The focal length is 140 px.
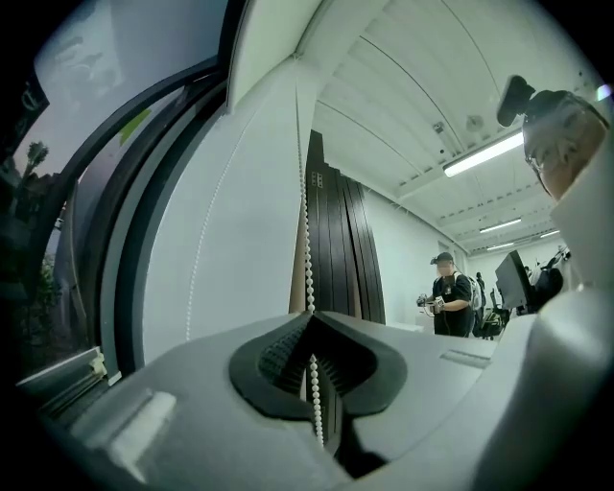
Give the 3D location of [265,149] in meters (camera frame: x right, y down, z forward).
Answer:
(-0.097, -0.213, 0.284)

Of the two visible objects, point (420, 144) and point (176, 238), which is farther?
point (420, 144)

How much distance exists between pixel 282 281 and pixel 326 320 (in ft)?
0.54

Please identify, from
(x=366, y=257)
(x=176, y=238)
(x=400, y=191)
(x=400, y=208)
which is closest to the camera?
(x=176, y=238)

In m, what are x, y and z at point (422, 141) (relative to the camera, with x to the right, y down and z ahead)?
(1.334, -1.206, 1.220)

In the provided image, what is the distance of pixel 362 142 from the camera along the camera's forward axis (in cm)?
145.9

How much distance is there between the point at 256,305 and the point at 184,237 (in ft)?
0.53

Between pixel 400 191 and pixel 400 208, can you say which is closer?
pixel 400 191

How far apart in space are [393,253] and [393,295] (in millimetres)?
627

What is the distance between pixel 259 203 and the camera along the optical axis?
25.5cm

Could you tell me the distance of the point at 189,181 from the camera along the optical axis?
20.6cm

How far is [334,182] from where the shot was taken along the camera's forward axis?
582 millimetres

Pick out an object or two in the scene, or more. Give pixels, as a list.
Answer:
- person (448,298)

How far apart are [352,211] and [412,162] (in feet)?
6.04

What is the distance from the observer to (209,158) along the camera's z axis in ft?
0.75

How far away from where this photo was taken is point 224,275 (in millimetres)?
208

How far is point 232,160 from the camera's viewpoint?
248mm

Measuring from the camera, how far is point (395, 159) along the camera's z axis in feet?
5.25
